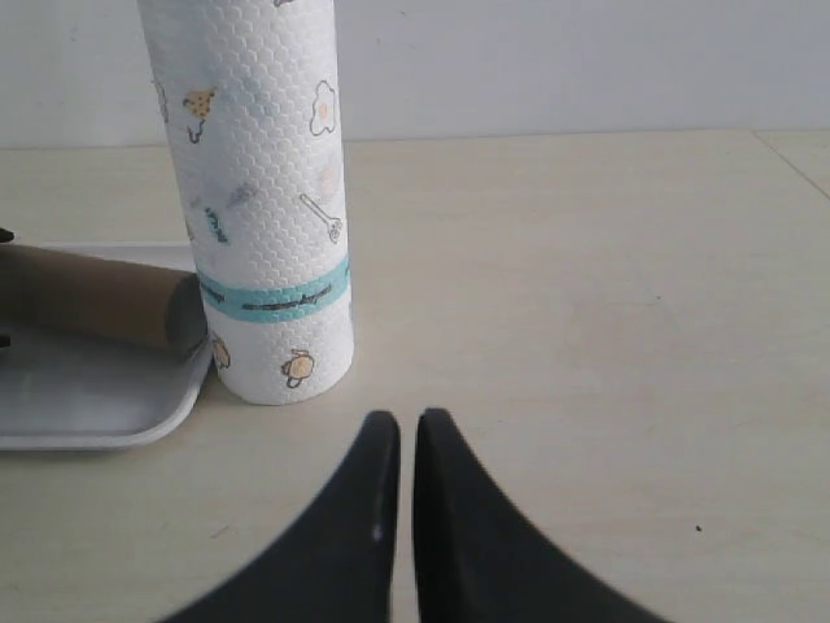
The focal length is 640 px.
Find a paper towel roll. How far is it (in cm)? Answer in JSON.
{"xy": [243, 68], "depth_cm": 26.3}
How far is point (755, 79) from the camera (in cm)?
65.5
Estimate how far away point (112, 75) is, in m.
0.639
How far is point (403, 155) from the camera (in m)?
0.660
